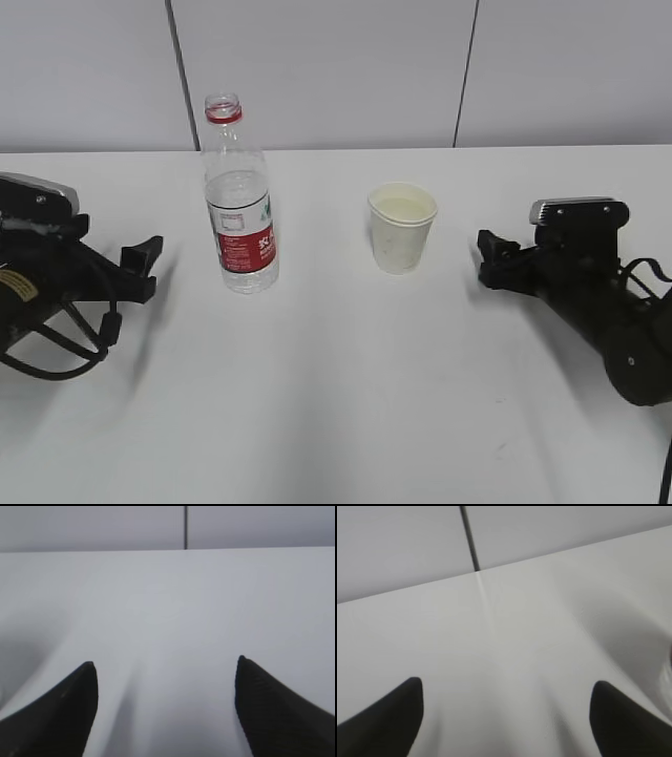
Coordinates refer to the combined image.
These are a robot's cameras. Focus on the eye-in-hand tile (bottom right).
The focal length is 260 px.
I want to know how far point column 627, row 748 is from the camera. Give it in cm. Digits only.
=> 8.9
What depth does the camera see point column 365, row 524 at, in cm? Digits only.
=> 32.0
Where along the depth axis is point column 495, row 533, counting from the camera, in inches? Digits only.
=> 15.4
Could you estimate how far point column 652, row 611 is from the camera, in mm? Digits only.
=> 303
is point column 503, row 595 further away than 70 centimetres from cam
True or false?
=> false
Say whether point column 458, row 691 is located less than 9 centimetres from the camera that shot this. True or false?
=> false
